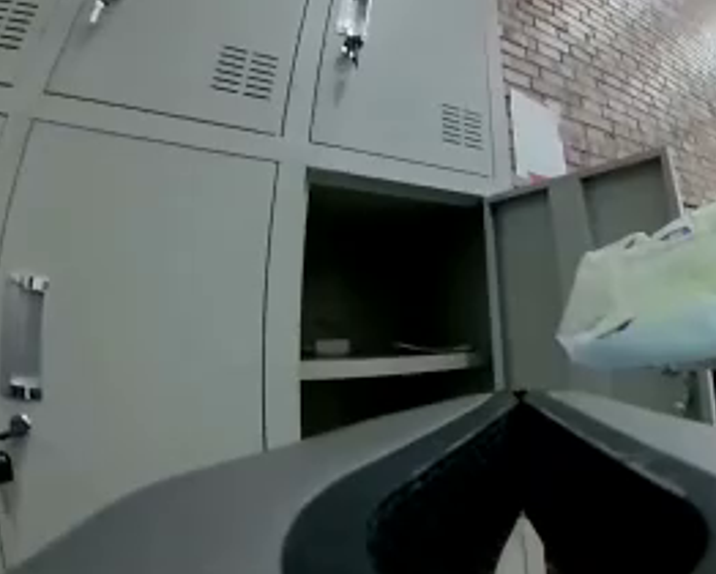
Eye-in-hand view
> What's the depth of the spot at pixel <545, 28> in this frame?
~1.201 m
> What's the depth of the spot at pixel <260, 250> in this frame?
~0.440 m
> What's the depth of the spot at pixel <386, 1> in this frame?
~0.517 m
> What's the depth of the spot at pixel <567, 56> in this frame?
~1.223 m
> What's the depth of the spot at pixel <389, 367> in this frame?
~0.525 m
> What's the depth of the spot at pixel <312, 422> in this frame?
~0.779 m
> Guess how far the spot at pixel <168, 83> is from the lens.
~0.422 m
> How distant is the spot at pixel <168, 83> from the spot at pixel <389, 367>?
~0.408 m
